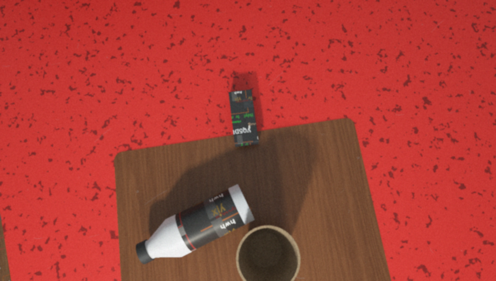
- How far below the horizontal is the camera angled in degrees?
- ~78°.
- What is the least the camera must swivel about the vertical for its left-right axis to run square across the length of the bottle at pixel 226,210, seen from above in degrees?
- ~67°.
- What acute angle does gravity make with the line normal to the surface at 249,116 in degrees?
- ~0°.
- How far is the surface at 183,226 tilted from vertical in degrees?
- ~76°.
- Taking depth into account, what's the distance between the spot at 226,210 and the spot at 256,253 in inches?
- ~3.6 in.
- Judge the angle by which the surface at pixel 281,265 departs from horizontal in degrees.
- ~77°.
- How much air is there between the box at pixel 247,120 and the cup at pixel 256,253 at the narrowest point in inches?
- ~4.9 in.
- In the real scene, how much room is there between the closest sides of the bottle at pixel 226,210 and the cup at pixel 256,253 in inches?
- ~0.5 in.
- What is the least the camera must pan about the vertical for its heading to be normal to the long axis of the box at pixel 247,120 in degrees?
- ~83°.
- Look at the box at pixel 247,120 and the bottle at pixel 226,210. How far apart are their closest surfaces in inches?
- ~2.4 in.
